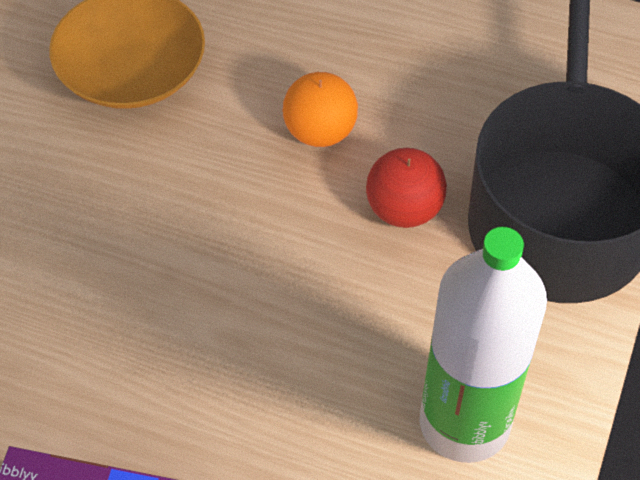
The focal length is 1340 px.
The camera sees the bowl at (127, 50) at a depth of 1.54 meters.
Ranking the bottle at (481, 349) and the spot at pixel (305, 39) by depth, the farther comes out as the spot at pixel (305, 39).
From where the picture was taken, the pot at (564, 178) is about 1.45 meters away.
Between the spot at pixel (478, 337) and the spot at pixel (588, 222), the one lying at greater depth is the spot at pixel (588, 222).
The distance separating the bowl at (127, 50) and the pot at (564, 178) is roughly 0.52 meters.
